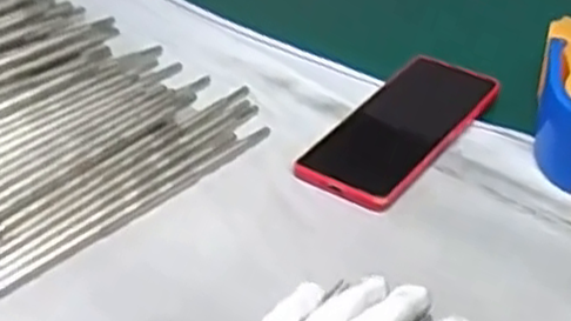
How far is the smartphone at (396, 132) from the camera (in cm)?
59.5
